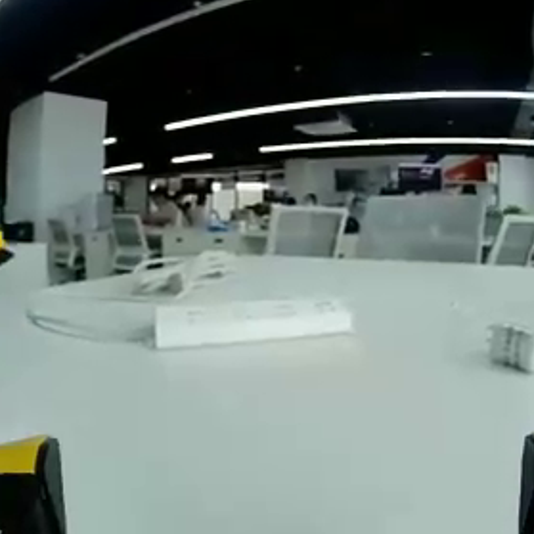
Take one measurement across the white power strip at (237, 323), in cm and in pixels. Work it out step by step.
Real size ~ 20.6 cm
Opposite edges: (155, 327), (352, 319)
Apparent size = sqrt((352 - 155)**2 + (327 - 319)**2) = 197 px
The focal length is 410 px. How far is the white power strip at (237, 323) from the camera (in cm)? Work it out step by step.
Depth = focal length * real size / apparent size = 410 * 20.6 / 197 = 42.9 cm
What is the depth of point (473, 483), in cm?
16.4
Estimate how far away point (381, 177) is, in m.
4.647
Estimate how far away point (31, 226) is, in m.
3.893
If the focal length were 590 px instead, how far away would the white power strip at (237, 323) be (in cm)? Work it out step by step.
Depth = focal length * real size / apparent size = 590 * 20.6 / 197 = 61.7 cm
